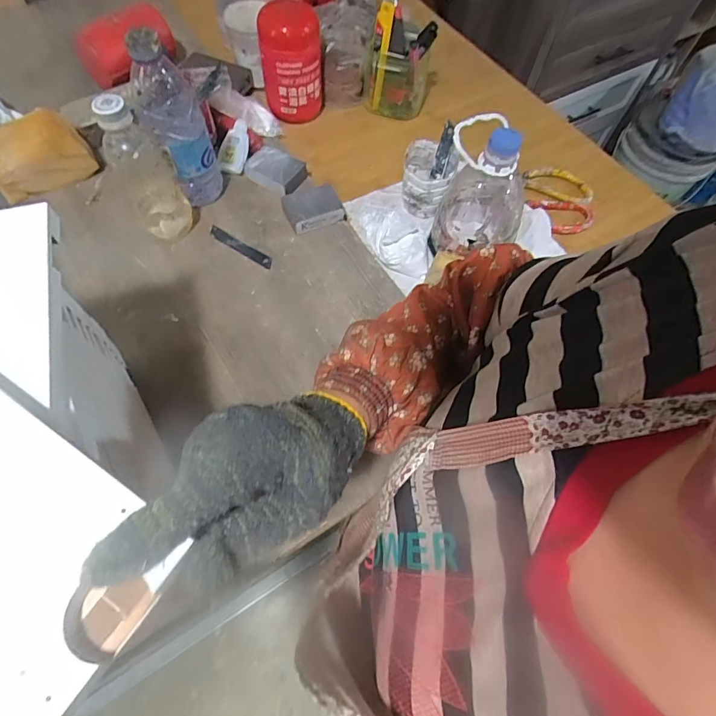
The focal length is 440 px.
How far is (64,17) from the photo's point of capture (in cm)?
79.8

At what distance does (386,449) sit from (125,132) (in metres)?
0.405

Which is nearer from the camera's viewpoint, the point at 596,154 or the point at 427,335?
the point at 427,335

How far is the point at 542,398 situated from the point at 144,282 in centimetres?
48.0

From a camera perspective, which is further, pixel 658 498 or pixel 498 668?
pixel 498 668

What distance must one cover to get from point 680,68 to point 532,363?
8.674ft

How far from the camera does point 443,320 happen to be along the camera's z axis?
34.9cm

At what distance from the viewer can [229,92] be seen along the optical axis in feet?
1.965

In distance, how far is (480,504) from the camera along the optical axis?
23.4 cm

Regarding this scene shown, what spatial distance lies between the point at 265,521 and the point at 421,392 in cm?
14.4

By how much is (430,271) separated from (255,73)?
473 millimetres

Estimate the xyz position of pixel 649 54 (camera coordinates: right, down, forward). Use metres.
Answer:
(1.071, -1.117, 1.614)

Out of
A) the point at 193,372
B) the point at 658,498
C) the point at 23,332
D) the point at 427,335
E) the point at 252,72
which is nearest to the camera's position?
the point at 658,498

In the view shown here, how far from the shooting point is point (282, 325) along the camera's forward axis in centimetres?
51.1

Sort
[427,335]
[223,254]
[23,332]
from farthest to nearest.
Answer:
[223,254] → [427,335] → [23,332]

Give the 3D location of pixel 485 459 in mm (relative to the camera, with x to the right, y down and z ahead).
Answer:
(69, 54, 236)

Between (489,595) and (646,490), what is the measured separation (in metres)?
0.093

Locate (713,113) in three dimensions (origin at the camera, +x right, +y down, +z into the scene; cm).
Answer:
(111.9, -76.9, 138.3)

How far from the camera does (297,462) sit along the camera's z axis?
0.216 m

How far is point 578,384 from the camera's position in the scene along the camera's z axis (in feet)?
0.716

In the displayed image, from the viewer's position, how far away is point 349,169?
65.5cm

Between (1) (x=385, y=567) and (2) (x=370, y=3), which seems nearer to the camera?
(1) (x=385, y=567)

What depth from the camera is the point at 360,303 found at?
0.528 metres
